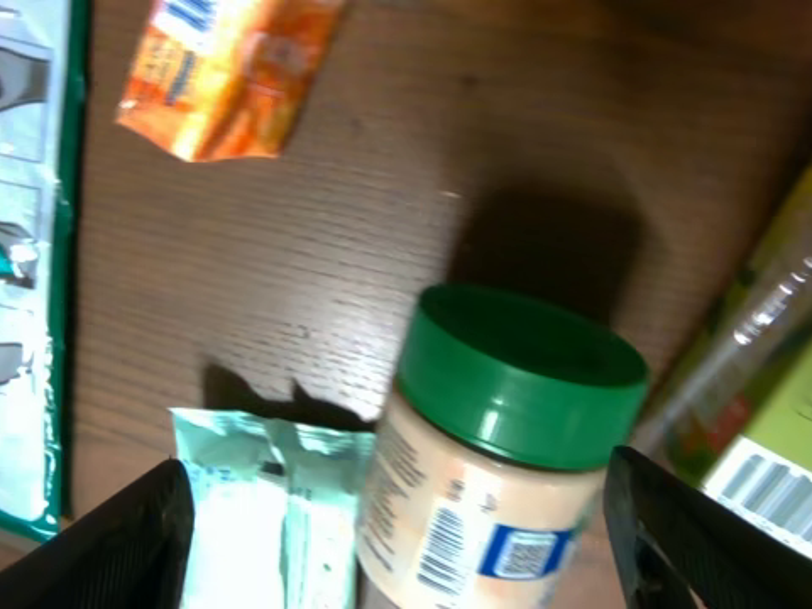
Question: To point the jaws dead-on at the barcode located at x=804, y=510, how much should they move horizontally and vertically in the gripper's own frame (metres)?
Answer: 0.099 m to the right, 0.027 m down

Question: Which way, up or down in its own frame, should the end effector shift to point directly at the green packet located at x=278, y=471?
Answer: Down

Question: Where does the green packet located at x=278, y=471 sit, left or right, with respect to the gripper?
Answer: Left

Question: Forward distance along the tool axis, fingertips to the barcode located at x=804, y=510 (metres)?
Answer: 0.025 m

